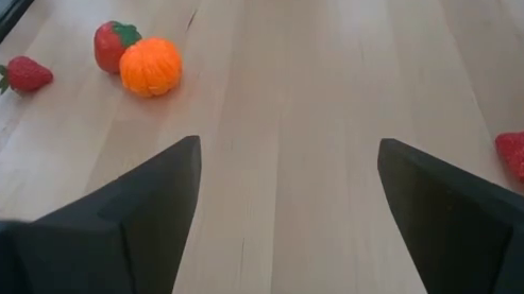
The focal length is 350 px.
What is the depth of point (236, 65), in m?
0.313
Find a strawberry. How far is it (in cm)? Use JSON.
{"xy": [26, 74], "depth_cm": 32.1}
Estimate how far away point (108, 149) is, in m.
0.277
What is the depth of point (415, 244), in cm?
8.8
